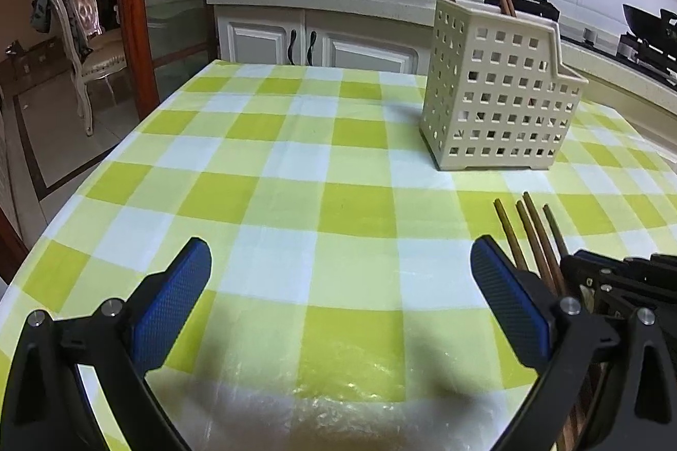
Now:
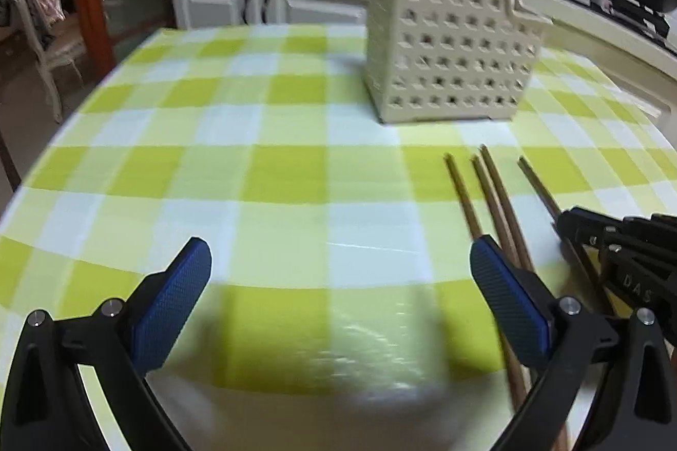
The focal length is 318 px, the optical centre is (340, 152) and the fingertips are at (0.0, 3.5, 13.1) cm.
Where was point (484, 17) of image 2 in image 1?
[533, 78]
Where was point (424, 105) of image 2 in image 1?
[476, 154]
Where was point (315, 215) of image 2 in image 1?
[383, 248]
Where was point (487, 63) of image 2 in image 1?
[532, 119]
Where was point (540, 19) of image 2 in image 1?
[580, 79]
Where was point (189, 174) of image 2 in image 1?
[261, 203]
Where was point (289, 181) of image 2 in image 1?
[359, 217]
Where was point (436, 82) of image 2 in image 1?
[488, 135]
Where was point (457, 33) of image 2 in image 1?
[510, 92]
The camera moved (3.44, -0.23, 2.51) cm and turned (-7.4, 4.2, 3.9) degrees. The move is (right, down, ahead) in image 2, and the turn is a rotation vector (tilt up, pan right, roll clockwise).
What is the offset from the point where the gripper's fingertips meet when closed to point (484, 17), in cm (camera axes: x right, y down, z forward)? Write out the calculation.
Match in image 1: (533, 78)
Lens distortion: too large to triangulate
Estimated depth ≈ 20.6 cm
Right of the camera ≈ 10.8 cm
Down from the camera ≈ -10.2 cm
From the fingertips = (right, down, depth) - fingertips = (10.8, -10.2, 20.6) - (0.0, 3.5, 13.1) = (10.8, -13.7, 7.5) cm
If I closed now, would that point be between the fingertips? no
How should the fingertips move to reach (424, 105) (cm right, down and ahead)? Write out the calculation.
Match in image 1: (476, 154)
Lens distortion: too large to triangulate
Estimated depth ≈ 25.7 cm
Right of the camera ≈ 7.0 cm
Down from the camera ≈ -3.9 cm
From the fingertips = (right, down, depth) - fingertips = (7.0, -3.9, 25.7) - (0.0, 3.5, 13.1) = (7.0, -7.4, 12.6) cm
If I closed now, would that point be between the fingertips? no
